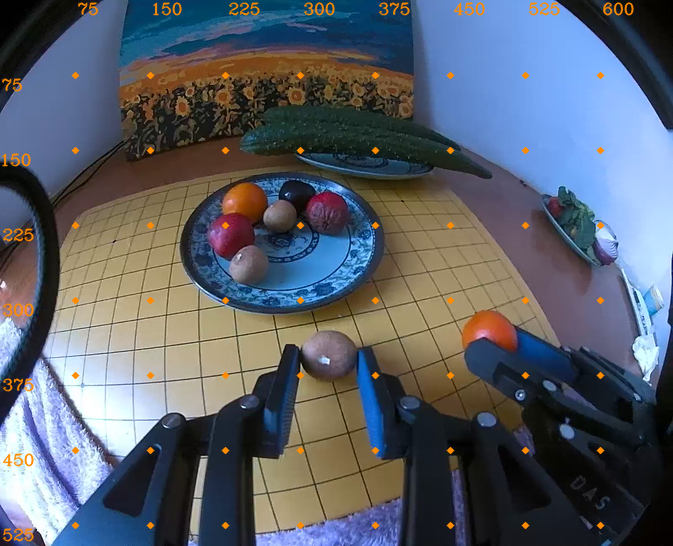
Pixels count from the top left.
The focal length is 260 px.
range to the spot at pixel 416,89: 39.2 cm
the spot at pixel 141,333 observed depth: 13.4 cm
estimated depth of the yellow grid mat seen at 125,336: 13.1 cm
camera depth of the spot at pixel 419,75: 37.0 cm
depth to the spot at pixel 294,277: 16.8 cm
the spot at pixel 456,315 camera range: 16.8 cm
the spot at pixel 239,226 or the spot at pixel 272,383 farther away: the spot at pixel 239,226
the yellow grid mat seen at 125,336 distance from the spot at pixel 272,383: 11.8 cm
